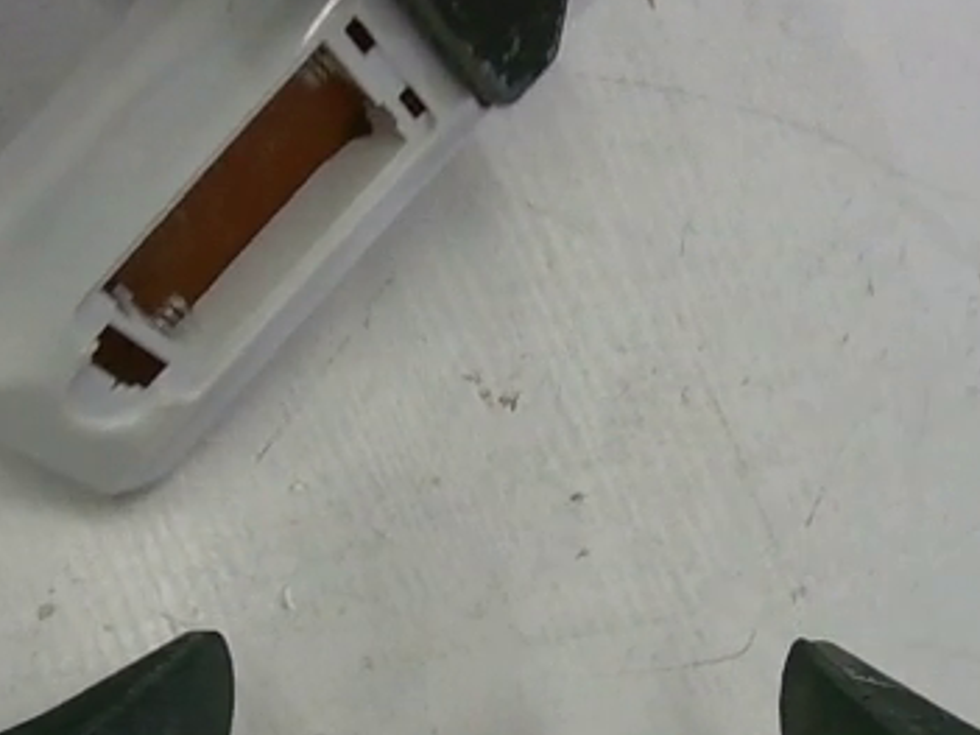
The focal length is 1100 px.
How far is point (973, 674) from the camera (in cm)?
25.9
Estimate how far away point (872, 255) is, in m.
0.27
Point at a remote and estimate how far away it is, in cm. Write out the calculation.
Pixel: (60, 280)
Edges: (63, 93), (309, 311)
Size in the image = sqrt((309 - 63)**2 + (311 - 93)**2) = 329 px
True size ~ 4.5 cm
Depth = focal length * true size / size in the image = 1100 * 4.5 / 329 = 15.0 cm
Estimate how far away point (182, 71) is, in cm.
13.7
